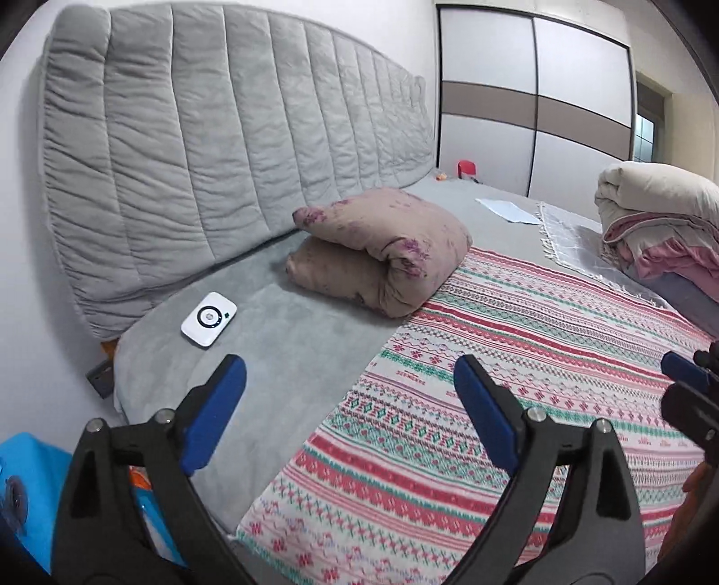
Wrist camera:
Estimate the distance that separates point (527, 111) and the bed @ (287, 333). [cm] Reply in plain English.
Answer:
A string stretched from point (527, 111) to the bed @ (287, 333) would measure 227 centimeters.
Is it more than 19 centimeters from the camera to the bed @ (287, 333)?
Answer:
Yes.
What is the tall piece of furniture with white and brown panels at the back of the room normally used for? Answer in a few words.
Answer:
Storing clothes and belongings
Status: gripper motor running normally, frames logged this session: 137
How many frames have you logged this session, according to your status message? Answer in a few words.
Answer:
137 frames
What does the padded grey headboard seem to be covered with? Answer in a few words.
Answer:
Soft quilted fabric
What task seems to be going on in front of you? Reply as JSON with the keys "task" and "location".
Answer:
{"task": "tidying or folding bedding", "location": "bed"}
